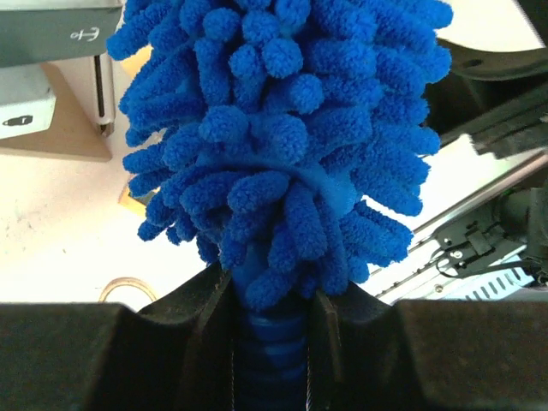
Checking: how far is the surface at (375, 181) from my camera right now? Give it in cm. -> About 9.6 centimetres from the camera.
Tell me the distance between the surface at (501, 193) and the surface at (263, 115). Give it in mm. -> They're about 427 millimetres apart.
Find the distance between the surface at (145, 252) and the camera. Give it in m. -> Its depth is about 0.467 metres.
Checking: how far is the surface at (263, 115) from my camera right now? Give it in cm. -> It's 8.8 centimetres away.
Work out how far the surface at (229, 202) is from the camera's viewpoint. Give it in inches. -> Around 3.4 inches.
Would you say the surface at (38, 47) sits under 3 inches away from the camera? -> No
